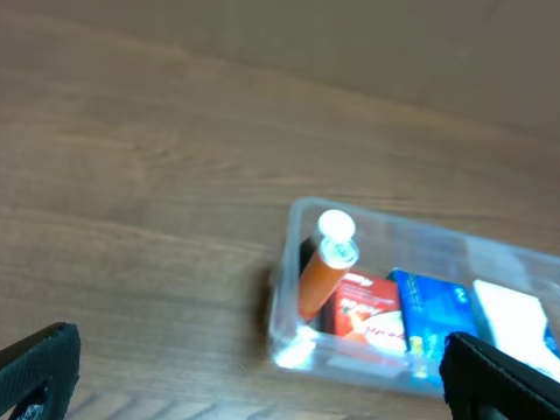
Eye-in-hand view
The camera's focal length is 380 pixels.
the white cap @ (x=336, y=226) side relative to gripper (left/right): Right.
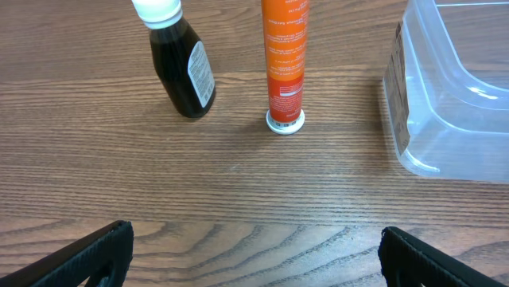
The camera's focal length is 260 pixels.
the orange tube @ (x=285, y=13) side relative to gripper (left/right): Right.
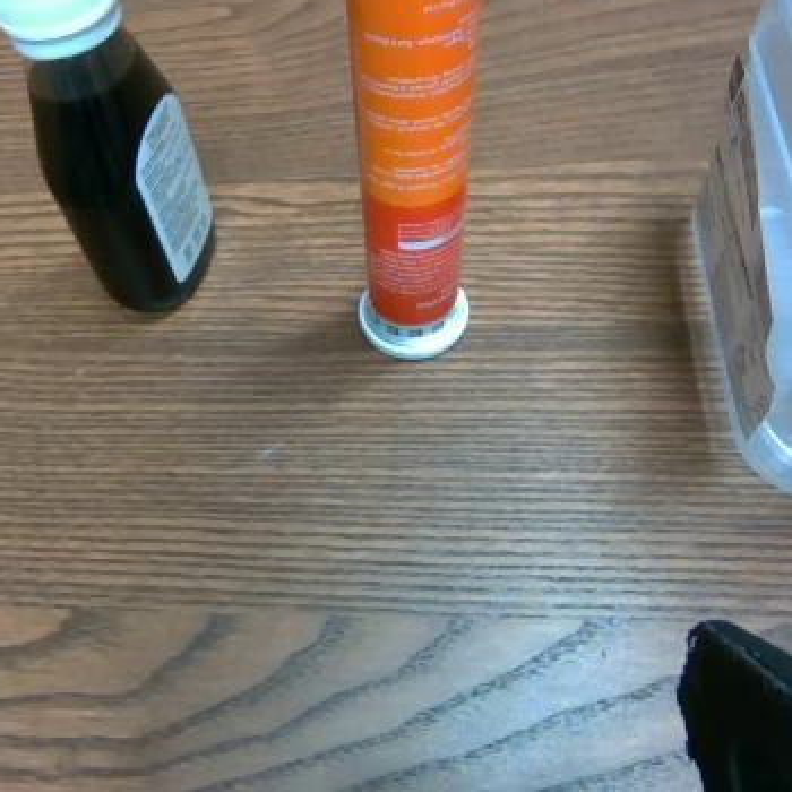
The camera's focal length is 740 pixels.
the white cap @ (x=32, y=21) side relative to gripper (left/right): Left.
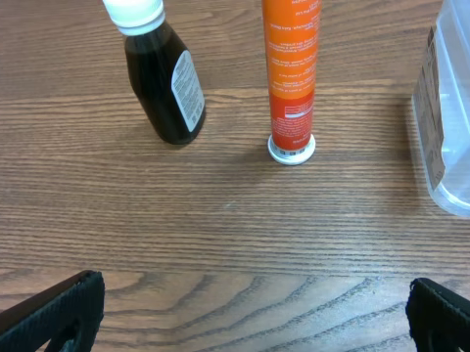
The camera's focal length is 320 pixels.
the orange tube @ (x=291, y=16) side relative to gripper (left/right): Right.
